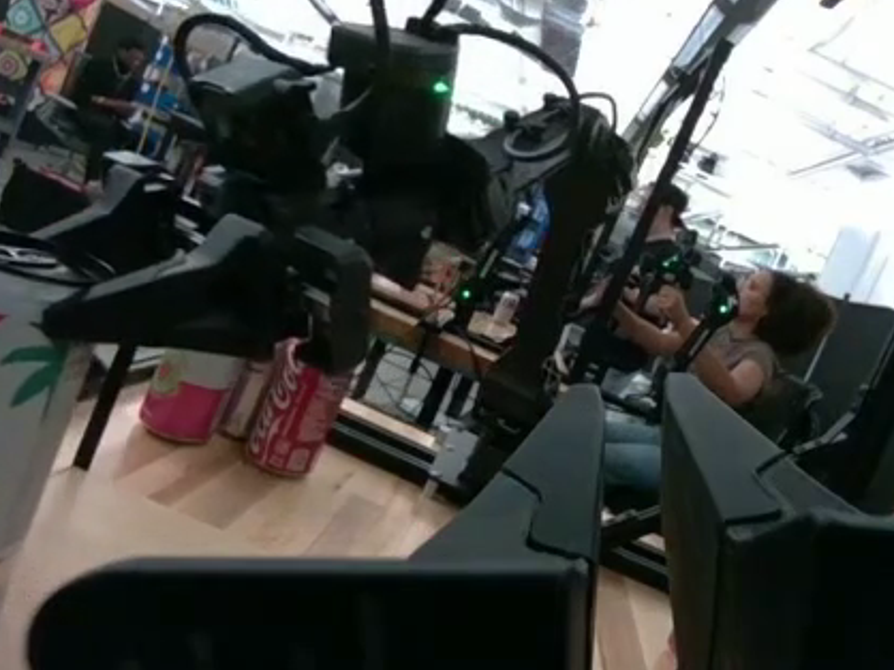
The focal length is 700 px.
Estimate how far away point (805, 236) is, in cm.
545.3
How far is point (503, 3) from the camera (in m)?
5.127
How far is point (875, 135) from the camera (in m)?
4.856
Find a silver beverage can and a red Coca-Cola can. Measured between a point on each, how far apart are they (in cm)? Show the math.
Silver beverage can: at (249, 394), depth ≈ 66.5 cm
Red Coca-Cola can: at (306, 390), depth ≈ 63.6 cm
Difference across the image ≈ 6.6 cm
Depth difference = 66.5 − 63.6 = 2.9 cm
Straight-line distance = √(difference across the image² + depth difference²) = √(6.6² + 2.9²) = 7.2 cm
